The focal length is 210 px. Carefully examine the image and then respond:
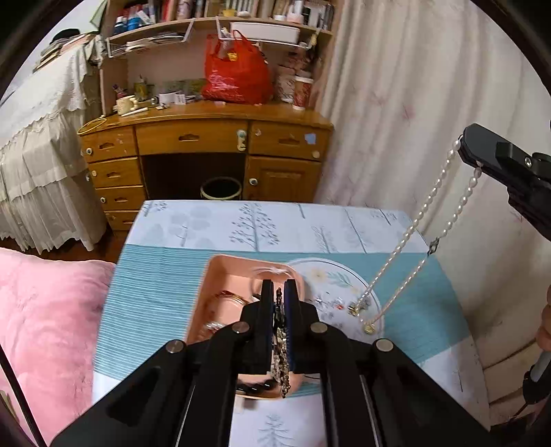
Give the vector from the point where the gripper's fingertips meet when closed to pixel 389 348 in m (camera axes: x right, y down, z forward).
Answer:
(0.038, 0.003, -0.076)

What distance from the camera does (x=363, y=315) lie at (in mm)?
292

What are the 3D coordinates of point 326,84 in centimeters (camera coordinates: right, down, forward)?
(25.0, -72.0, 81.5)

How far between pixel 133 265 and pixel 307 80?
3.260 feet

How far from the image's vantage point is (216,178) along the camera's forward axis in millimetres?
1248

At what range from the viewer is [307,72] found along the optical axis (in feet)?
3.06

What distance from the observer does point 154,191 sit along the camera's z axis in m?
0.98

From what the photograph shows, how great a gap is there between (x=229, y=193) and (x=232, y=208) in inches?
32.15

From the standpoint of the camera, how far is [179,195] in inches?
51.27

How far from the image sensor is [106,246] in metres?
1.00

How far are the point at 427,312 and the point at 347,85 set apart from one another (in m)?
0.82

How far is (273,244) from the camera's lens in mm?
369

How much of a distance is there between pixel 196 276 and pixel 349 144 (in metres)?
0.70

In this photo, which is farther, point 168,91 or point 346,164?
point 168,91

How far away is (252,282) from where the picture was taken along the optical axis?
0.30m

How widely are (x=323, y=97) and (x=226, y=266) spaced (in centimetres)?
97.4

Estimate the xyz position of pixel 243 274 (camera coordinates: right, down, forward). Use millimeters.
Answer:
(-46, 62, 309)

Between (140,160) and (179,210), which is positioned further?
(140,160)

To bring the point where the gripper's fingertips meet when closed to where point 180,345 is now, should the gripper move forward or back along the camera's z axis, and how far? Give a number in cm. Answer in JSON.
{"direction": "back", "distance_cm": 7.1}

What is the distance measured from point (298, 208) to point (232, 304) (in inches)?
9.96

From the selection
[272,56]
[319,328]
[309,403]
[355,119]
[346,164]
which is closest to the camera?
[319,328]

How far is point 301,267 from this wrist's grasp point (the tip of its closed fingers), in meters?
0.22

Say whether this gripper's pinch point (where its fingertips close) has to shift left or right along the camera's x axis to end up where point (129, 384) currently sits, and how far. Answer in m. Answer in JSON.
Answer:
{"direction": "left", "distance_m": 0.042}

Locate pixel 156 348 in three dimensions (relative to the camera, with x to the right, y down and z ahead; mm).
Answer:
(-152, 149, 214)

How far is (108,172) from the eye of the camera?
76.6 centimetres

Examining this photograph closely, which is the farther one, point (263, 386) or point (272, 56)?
point (272, 56)

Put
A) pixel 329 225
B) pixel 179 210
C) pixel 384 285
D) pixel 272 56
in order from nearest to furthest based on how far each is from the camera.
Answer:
pixel 384 285, pixel 179 210, pixel 329 225, pixel 272 56
